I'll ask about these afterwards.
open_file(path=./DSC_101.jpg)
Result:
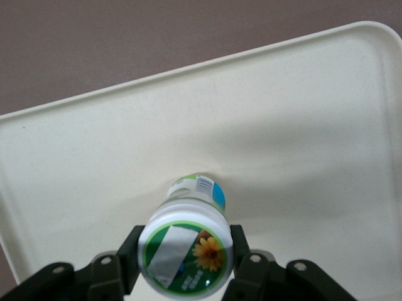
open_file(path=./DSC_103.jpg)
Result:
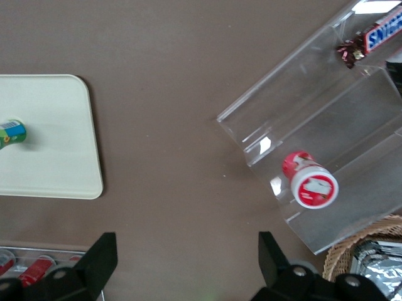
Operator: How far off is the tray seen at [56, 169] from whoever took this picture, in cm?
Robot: Somewhere near 52.9 cm.
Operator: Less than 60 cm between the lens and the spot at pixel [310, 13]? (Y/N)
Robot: Y
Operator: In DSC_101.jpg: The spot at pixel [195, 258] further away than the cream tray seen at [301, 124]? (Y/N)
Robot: N
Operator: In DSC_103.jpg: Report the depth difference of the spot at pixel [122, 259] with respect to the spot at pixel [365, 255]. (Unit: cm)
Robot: The spot at pixel [122, 259] is farther by 16.4 cm.
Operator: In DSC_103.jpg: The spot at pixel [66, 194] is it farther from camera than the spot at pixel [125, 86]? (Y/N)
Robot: Y
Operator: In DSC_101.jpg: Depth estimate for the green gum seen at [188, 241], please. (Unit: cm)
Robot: The camera is 12.8 cm from the green gum seen at [188, 241].
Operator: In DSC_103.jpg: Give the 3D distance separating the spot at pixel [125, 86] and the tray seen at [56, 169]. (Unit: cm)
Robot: Close to 25.2 cm.
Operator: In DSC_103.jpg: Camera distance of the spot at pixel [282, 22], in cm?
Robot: Roughly 39.6 cm.
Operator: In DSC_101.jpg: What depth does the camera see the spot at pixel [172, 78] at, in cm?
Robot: 20.9 cm, roughly.
